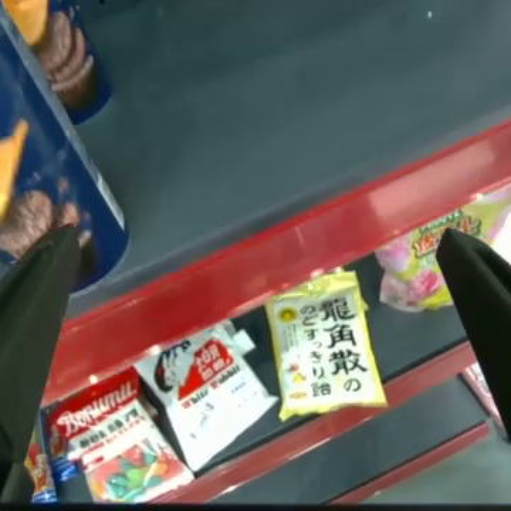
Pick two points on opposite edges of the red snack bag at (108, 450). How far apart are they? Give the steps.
Real size ≈ 10.1 cm
Opposite edges: (82, 464), (155, 426)
Size in pixels = √((155 − 82)² + (464 − 426)²) = 82 px
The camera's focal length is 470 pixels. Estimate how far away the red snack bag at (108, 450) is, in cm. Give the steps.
Depth = focal length × real size / size in pixels = 470 × 10.1 / 82 = 57.9 cm
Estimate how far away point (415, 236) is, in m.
0.543
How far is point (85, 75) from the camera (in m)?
0.310
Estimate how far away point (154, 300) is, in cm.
24.6
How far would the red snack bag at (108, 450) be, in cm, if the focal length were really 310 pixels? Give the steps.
Depth = focal length × real size / size in pixels = 310 × 10.1 / 82 = 38.2 cm
